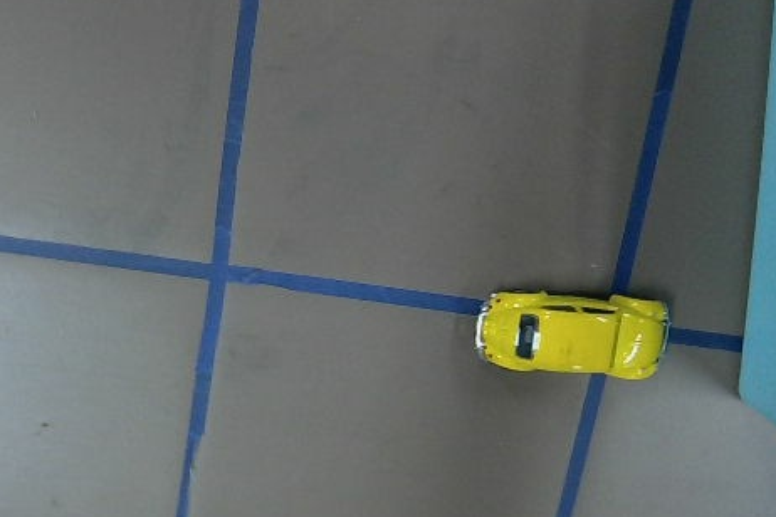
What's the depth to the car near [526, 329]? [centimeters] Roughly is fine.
44 centimeters
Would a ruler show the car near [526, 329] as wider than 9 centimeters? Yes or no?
No
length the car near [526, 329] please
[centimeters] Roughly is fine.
10 centimeters
